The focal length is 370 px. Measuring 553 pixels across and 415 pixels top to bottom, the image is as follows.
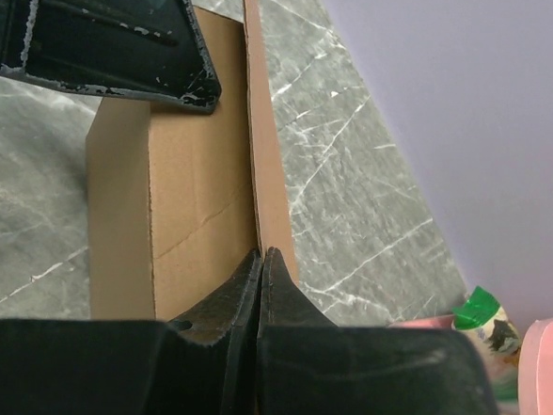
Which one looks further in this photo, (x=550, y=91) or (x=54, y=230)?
(x=550, y=91)

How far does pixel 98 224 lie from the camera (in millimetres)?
262

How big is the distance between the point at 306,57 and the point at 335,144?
0.129 m

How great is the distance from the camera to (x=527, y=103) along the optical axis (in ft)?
1.640

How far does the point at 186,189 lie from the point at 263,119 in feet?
0.166

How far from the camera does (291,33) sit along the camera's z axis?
0.515 meters

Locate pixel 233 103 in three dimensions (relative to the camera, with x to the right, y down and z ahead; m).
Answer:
(-0.022, -0.052, 0.186)

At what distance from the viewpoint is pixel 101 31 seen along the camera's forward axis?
0.119 meters

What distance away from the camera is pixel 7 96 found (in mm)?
281

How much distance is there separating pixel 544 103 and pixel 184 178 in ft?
1.718

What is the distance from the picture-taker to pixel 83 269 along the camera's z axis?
0.943 feet

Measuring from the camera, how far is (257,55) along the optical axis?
0.182 m

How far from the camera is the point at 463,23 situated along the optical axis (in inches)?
19.60

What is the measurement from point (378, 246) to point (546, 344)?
22.9 cm

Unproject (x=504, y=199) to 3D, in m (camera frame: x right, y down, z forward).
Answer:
(0.362, -0.012, 0.582)

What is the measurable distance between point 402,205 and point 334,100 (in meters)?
0.202

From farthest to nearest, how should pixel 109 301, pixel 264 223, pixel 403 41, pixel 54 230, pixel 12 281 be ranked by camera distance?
pixel 403 41 → pixel 54 230 → pixel 12 281 → pixel 109 301 → pixel 264 223

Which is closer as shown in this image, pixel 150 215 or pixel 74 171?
pixel 150 215

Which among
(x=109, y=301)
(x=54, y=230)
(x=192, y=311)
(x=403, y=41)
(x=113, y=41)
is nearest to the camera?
(x=192, y=311)

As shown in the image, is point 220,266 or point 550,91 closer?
point 220,266

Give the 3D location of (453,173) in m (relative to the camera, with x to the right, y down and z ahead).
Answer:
(0.294, -0.056, 0.611)

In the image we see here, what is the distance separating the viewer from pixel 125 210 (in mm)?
198

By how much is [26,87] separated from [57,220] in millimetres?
109
